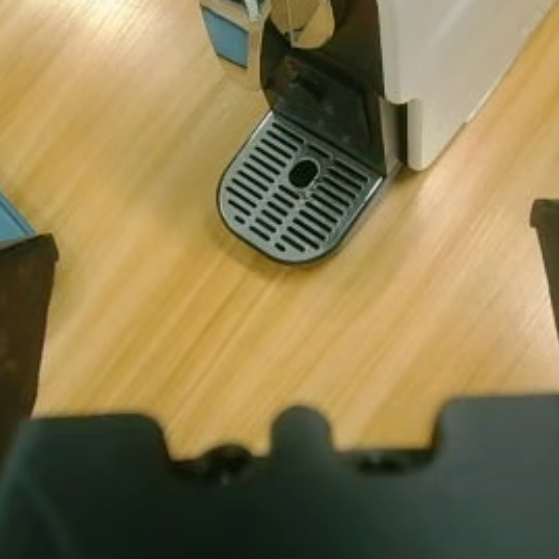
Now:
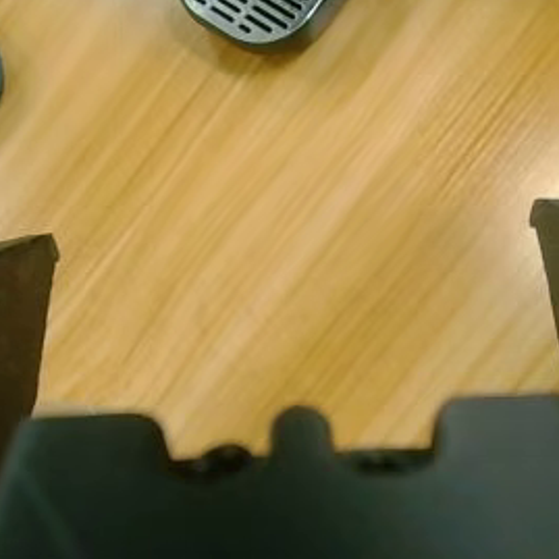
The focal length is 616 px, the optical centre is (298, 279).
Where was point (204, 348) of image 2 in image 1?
hidden
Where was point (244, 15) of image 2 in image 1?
[279, 235]
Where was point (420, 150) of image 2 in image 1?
[442, 357]
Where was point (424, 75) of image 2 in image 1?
[443, 286]
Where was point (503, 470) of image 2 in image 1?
on the gripper
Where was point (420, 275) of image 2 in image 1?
hidden
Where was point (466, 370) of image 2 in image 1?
out of view
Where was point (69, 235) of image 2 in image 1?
hidden
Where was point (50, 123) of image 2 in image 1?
[97, 319]
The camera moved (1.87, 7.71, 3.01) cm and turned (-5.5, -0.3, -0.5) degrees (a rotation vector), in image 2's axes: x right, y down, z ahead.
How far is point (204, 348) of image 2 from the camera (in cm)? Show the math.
Same point in image 1: hidden, so can't triangulate
Depth by eye ≈ 31.8 cm
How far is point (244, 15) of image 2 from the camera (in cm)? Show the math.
Same point in image 1: (279, 235)
Lens distortion: small
Without the rotation = (279, 235) rotated by (5.5, 0.3, 0.5) degrees = (283, 175)
Parallax in y = 175 - 15 = 160 px
Pixels from centre = 175 - 279 = -104 px
Depth = (focal length × move down - pixels from centre × move ahead) / parallax = (616 × 7.71 - (-104) × 3.01) / 160 = (4749.36 - (-313.04)) / 160 = 5062.4 / 160 = 31.6 cm
